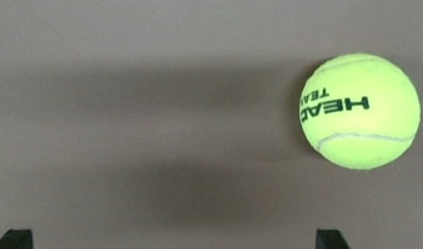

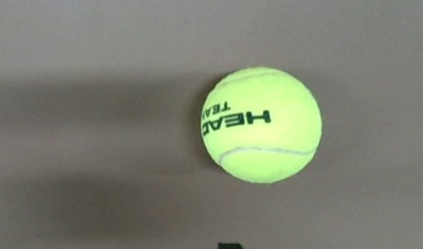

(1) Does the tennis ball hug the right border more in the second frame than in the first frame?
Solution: no
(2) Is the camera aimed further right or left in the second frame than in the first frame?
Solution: right
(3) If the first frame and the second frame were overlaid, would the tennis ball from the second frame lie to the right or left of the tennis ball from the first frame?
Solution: left
